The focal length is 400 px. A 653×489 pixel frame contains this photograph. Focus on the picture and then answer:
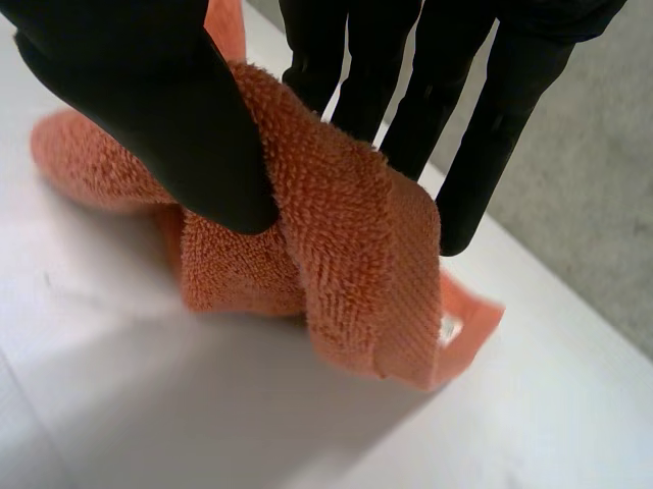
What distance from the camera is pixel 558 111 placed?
19.20 inches

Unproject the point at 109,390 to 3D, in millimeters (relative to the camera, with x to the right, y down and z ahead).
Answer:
(-72, 51, 135)

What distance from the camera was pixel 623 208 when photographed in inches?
18.47

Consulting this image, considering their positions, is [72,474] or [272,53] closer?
[72,474]

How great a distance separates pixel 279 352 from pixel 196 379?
1.52 inches

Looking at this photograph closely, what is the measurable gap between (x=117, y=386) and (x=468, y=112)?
53.6 centimetres

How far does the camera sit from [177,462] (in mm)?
130

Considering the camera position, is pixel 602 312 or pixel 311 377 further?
pixel 602 312

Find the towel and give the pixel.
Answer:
(337, 234)

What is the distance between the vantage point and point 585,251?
0.498 meters

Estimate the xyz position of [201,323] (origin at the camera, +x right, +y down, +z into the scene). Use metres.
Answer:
(-0.051, 0.035, 0.169)

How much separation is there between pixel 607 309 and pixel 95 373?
562mm

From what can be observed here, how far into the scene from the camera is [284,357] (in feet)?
0.582

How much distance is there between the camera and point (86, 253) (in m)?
0.166

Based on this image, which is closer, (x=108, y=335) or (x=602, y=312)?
(x=108, y=335)

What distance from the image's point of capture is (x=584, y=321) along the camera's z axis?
0.448m

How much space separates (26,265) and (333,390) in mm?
134

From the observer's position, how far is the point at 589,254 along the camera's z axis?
19.55 inches
